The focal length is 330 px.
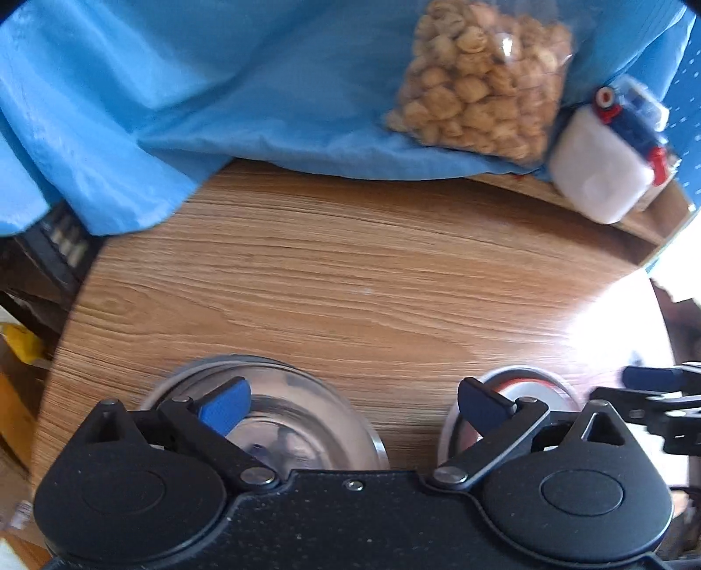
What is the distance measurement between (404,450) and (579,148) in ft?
1.03

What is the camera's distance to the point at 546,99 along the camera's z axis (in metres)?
0.21

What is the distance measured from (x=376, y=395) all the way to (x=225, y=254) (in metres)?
0.18

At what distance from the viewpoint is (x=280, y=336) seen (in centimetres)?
24.8

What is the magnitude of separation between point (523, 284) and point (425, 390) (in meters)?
0.16

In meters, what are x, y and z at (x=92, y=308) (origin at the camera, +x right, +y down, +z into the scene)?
(-0.240, 0.007, 0.230)

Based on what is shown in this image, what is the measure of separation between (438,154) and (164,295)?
27.6 centimetres

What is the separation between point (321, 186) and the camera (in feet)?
1.10

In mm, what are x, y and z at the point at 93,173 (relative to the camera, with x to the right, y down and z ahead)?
(-217, -106, 192)

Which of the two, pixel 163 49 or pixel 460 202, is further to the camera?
pixel 460 202

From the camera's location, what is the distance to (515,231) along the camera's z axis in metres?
0.34

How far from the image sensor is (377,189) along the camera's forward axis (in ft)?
1.12

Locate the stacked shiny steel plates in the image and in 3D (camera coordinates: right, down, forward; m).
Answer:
(306,421), at (-0.031, 0.078, 0.201)

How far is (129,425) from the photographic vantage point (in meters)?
0.07

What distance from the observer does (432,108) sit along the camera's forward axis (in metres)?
0.24

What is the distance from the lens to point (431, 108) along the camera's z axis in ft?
0.80

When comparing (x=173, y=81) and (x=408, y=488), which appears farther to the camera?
(x=173, y=81)

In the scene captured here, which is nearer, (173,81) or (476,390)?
(476,390)
